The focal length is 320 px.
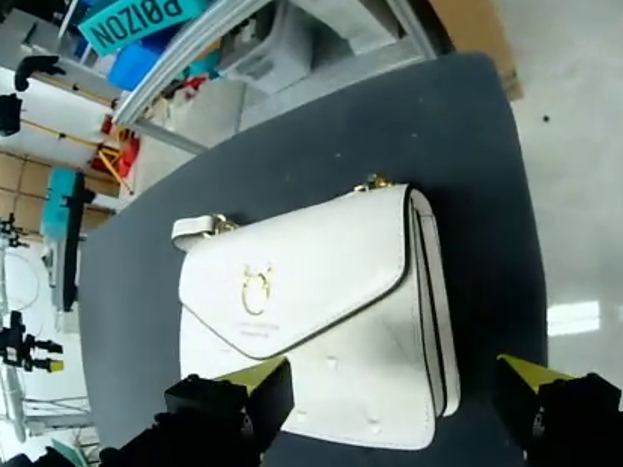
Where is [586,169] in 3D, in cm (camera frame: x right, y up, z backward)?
(63.6, 16.4, -53.7)

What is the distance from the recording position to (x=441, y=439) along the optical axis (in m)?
0.158

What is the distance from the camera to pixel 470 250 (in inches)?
6.66

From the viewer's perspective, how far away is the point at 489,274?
0.159 metres

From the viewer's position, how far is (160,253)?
413mm

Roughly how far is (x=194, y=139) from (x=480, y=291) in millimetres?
2026

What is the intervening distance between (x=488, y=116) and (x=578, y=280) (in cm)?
61.2

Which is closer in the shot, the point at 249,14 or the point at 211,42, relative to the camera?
the point at 249,14

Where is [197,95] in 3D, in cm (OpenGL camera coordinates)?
(-87.8, 97.6, -207.8)

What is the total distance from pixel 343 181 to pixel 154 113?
3.092m

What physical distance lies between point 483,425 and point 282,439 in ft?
0.562

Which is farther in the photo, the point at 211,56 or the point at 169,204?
the point at 211,56

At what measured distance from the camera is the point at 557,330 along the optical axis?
1.730ft

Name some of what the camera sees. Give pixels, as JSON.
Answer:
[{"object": "bag", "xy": [316, 312]}]

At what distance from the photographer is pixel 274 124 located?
0.300 meters

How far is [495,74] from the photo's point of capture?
0.576 feet

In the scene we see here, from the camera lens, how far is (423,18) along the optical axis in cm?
62.9

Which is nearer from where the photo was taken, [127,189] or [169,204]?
[169,204]
